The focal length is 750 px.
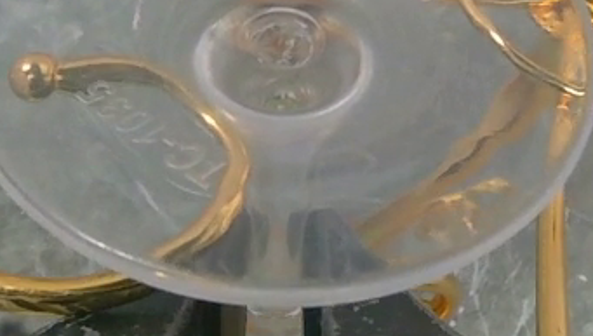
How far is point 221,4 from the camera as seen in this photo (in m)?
0.100

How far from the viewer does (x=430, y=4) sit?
10.2 cm

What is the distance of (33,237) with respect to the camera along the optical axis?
441 mm

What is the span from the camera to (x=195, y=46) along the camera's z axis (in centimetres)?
9.8

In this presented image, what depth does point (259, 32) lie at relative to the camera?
0.100 m

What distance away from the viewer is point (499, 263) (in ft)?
1.533
